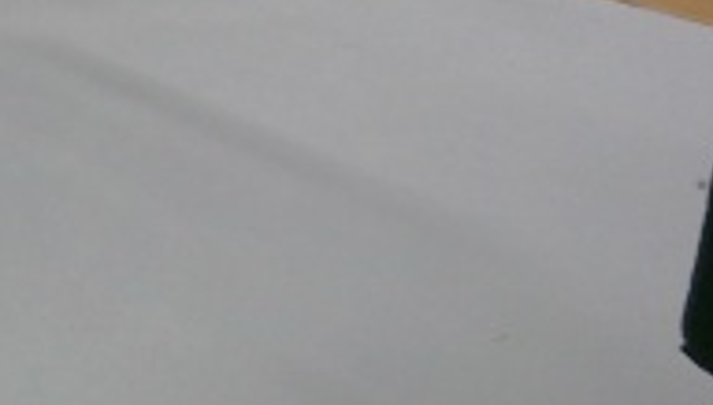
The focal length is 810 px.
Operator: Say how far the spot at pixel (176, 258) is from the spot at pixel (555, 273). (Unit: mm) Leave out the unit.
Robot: 136
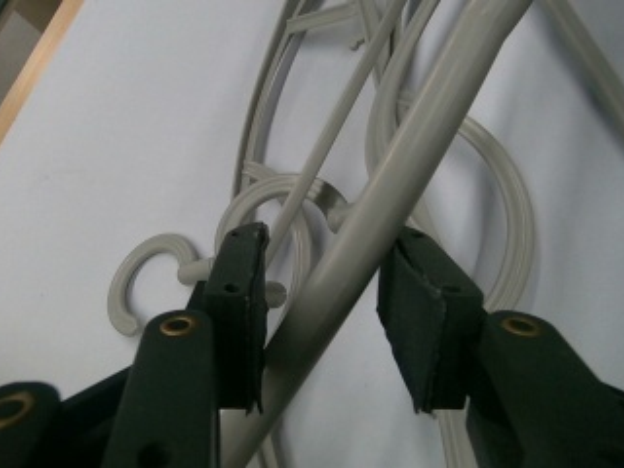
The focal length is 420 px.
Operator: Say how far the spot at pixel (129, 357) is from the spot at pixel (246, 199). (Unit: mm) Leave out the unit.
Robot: 121
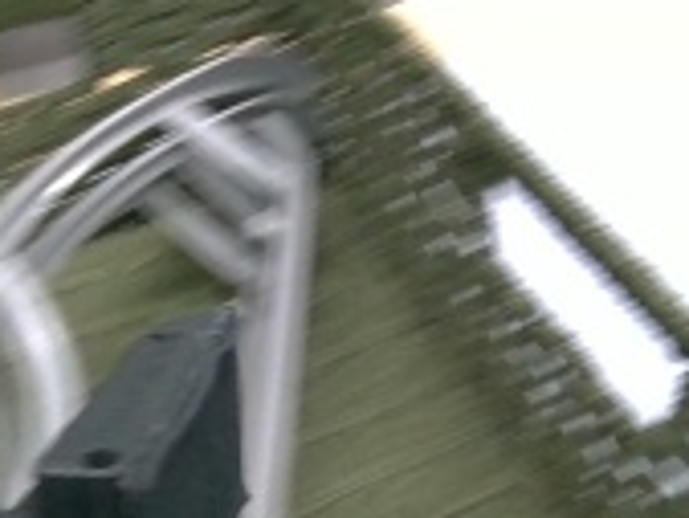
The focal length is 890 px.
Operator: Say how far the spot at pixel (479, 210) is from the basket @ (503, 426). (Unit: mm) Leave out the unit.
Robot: 78
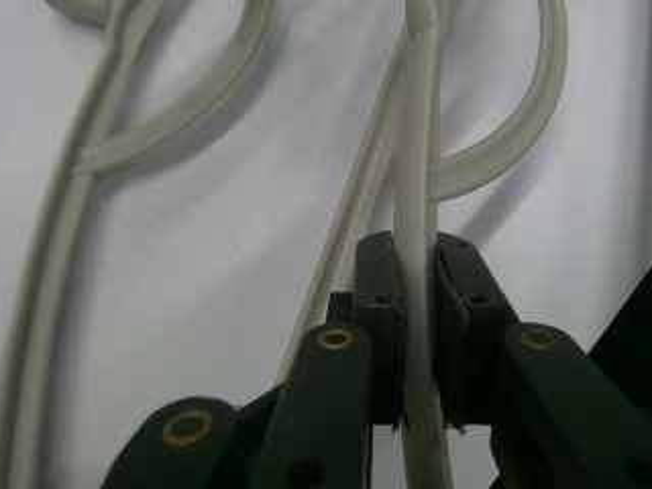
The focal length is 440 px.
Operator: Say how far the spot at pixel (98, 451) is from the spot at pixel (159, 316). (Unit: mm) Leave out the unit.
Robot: 39
